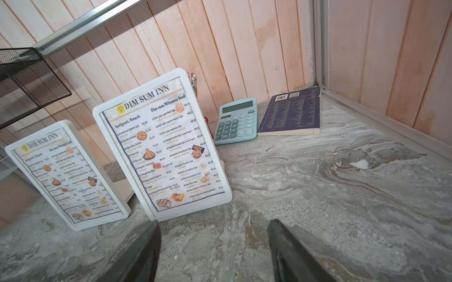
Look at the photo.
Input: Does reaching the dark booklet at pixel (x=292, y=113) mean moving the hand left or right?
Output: right
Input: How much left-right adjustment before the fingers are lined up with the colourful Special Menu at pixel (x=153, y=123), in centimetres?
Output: left by 11 centimetres
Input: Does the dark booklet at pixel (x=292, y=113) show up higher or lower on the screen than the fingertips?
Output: higher
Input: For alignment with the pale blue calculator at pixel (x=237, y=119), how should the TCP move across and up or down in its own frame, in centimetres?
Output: right by 6 centimetres / down by 7 centimetres
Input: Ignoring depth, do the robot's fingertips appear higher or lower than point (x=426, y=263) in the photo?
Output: higher
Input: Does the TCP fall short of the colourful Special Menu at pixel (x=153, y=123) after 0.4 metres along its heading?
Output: no
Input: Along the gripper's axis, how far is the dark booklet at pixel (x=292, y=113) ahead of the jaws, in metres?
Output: 0.32 metres
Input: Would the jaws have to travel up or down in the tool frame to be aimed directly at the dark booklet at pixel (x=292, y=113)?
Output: down
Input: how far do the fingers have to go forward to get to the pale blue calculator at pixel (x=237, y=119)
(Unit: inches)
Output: 14 inches
